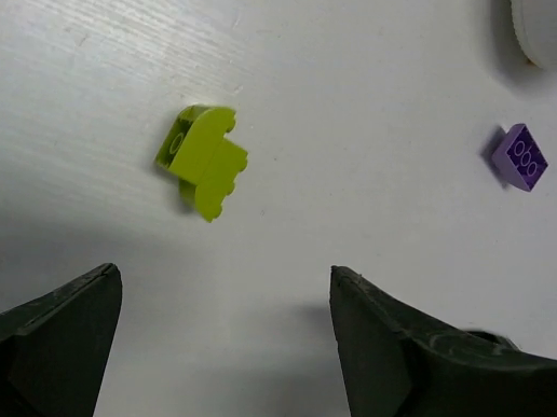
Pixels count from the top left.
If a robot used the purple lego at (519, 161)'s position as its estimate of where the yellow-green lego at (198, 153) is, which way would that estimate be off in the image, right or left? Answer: Right
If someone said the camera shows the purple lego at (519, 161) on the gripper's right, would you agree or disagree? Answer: Agree
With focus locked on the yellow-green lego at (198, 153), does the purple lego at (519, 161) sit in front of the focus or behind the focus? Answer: Behind the focus
